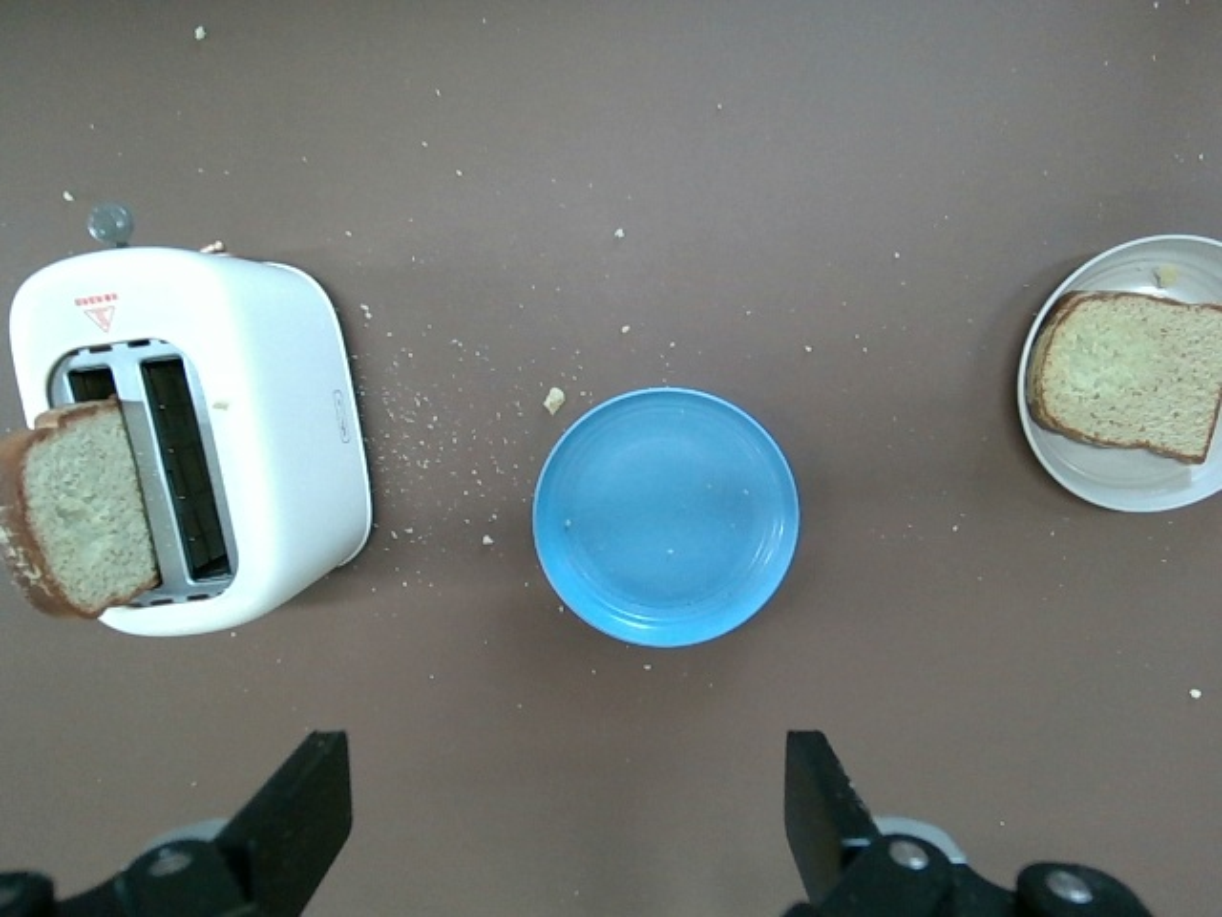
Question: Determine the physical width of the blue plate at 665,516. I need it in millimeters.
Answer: 198 mm

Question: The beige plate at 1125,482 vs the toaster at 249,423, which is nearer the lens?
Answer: The toaster

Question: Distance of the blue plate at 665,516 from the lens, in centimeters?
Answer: 56.7 cm

